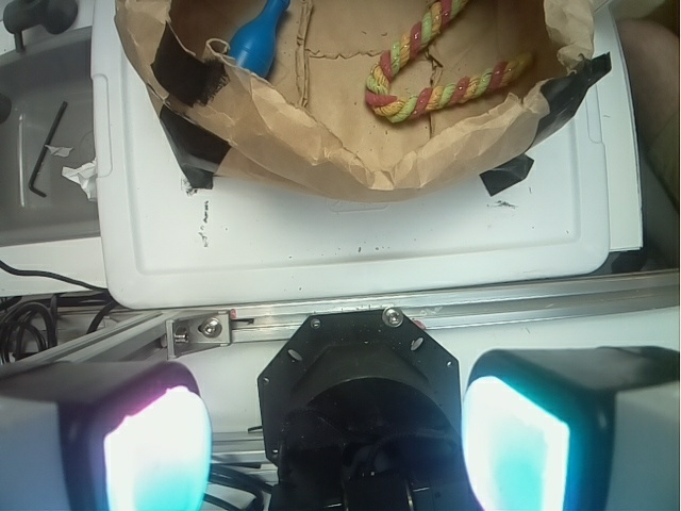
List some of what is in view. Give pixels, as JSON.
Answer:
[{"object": "metal rail", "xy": [447, 312]}]

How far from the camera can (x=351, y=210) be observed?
27.1cm

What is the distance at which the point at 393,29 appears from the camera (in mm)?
250

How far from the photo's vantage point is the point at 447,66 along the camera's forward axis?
24.7 centimetres

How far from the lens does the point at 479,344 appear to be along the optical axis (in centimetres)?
27.2

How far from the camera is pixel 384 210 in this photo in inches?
10.66
